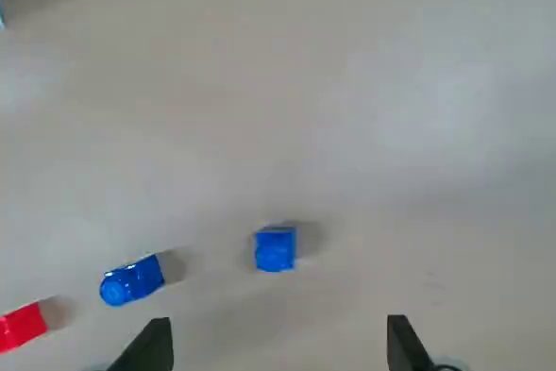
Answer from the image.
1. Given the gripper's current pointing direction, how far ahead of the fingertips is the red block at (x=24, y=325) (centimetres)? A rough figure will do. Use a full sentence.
The forward distance from the fingertips along the gripper's pointing direction to the red block at (x=24, y=325) is 19 centimetres.
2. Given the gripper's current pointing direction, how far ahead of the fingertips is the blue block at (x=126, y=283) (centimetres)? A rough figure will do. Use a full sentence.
The forward distance from the fingertips along the gripper's pointing direction to the blue block at (x=126, y=283) is 16 centimetres.
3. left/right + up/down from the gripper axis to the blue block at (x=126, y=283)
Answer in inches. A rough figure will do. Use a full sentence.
The sideways and vertical offset from the gripper's axis to the blue block at (x=126, y=283) is 6 inches left and 2 inches down.
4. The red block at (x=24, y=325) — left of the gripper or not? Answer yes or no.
Yes
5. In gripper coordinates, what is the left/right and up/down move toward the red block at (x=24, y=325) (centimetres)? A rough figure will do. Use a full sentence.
The in-plane displacement from the gripper axis to the red block at (x=24, y=325) amounts to 27 centimetres left and 10 centimetres down.
